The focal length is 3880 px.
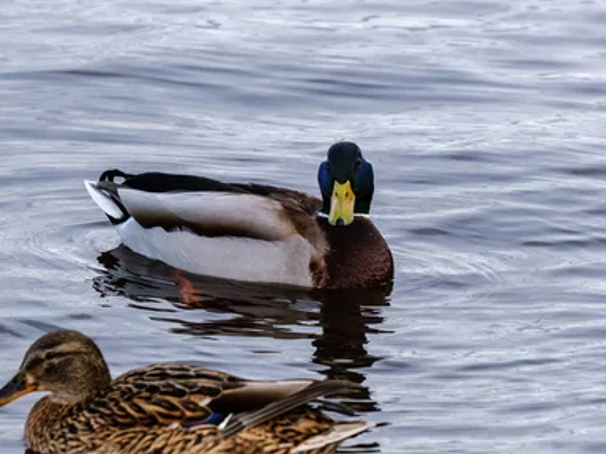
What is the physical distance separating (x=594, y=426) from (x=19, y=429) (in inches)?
112

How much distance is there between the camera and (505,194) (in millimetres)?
28780

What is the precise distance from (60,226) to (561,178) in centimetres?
420

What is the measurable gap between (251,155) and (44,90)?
12.4ft

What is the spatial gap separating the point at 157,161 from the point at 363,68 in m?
5.54

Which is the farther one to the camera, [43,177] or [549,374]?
[43,177]

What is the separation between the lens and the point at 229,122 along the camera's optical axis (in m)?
32.2

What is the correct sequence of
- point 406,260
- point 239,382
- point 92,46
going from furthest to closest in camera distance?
1. point 92,46
2. point 406,260
3. point 239,382

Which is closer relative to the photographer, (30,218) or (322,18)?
(30,218)

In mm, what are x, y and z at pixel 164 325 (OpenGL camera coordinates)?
(-830, -593, -23311)

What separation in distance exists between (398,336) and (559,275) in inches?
103

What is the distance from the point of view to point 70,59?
35.2 metres

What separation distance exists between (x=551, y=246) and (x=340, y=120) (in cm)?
587

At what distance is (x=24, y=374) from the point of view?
18686 millimetres

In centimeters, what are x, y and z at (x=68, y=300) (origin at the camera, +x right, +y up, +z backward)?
(-145, -45, -2402)

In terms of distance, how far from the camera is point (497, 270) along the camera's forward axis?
1014 inches

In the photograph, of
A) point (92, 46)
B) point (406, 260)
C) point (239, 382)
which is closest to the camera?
point (239, 382)

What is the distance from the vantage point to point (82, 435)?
1845 cm

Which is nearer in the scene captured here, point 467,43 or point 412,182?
point 412,182

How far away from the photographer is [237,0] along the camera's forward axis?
39.4m

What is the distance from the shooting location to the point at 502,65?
35.8 m

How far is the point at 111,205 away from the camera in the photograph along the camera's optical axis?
2730cm

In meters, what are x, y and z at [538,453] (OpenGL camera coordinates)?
(1.12, -1.08, -18.46)
